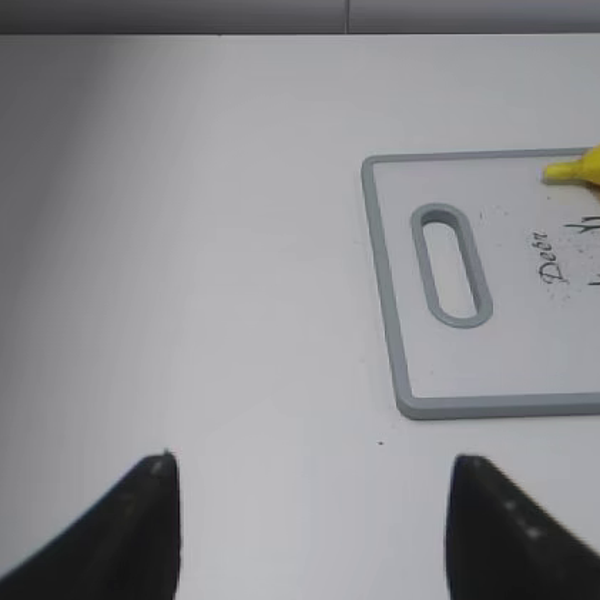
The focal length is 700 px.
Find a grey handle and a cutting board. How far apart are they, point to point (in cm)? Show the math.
Grey handle: pixel (428, 214), depth ≈ 49.3 cm
Cutting board: pixel (535, 298), depth ≈ 44.1 cm
Offset in the image plane ≈ 8.4 cm
Depth offset = 49.3 - 44.1 = 5.2 cm
Total distance = √(offset in the image plane² + depth offset²) = √(8.4² + 5.2²) = 9.9 cm
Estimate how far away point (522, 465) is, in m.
0.374
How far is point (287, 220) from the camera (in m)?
0.497
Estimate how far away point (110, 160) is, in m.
0.542
